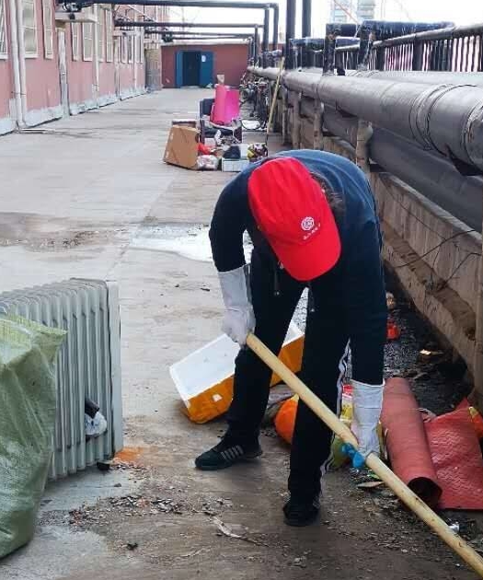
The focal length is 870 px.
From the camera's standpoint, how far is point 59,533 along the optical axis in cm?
302

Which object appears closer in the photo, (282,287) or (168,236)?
(282,287)

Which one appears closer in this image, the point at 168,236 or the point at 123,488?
the point at 123,488

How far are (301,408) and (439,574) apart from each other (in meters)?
0.77

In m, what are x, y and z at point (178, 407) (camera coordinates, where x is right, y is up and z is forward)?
(-0.32, -0.59, 4.31)

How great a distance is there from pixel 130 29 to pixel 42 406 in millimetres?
41244

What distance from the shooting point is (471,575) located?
2.95m

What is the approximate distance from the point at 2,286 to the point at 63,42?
21065 mm

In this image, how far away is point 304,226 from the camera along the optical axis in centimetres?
268

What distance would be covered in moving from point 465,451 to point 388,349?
2.07m

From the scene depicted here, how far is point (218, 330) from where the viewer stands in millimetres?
5485

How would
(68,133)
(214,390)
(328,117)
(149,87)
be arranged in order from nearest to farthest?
(214,390) < (328,117) < (68,133) < (149,87)

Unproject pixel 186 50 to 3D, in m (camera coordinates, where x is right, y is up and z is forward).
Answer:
(-3.66, 15.19, 57.81)

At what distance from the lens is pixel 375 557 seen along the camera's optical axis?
3038 millimetres

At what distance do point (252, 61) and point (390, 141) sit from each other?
2705cm

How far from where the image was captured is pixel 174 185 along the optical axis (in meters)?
12.1

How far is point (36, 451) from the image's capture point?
291cm

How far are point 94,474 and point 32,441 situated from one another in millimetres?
665

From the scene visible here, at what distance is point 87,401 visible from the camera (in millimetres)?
3434

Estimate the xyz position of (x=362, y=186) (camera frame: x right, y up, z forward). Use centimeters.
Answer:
(41, 35, 309)

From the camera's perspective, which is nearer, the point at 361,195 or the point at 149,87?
the point at 361,195

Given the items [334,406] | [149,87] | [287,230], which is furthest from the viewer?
[149,87]

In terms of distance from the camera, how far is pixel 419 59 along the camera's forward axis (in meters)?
8.87
